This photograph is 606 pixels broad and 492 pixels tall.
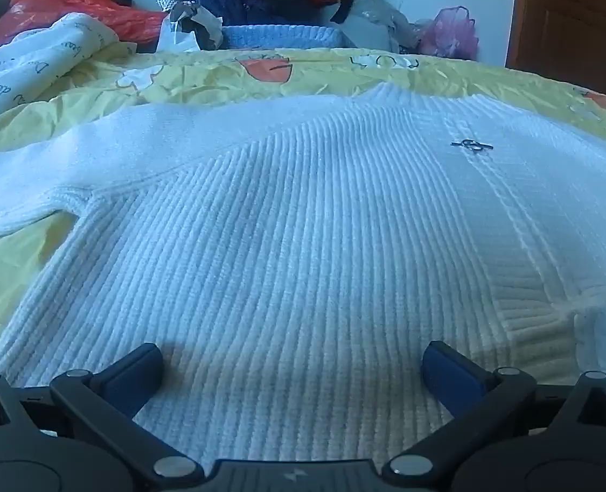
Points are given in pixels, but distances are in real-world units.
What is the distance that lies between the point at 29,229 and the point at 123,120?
13.6 cm

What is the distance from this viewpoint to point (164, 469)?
5.9 cm

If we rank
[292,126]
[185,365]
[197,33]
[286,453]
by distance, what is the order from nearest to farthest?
[286,453], [185,365], [292,126], [197,33]

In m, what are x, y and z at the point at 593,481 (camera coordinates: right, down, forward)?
(0.047, 0.038, 0.044)

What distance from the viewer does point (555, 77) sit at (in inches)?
72.58

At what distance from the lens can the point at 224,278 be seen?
0.172 metres

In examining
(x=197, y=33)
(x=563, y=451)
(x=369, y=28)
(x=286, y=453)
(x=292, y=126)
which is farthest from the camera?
(x=369, y=28)

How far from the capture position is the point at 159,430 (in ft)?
0.384

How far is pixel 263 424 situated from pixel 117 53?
0.660 metres

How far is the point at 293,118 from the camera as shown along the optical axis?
31.3cm

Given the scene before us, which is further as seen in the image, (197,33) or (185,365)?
(197,33)

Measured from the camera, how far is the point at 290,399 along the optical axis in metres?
0.130

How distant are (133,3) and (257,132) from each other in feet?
8.281

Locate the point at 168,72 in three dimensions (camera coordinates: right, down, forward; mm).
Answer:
(-154, -201, 417)

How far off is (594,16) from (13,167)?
2.606 metres

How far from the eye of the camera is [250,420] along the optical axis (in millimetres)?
122

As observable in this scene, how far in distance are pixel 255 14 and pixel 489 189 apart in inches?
54.21

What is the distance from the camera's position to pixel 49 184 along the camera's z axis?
239 millimetres

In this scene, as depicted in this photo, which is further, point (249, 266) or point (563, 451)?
point (249, 266)

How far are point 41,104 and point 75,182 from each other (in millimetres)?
199

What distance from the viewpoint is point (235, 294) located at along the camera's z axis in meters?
0.166

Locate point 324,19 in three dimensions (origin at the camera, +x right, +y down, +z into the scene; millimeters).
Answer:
(97, -974, 1545)

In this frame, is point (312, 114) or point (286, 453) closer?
point (286, 453)
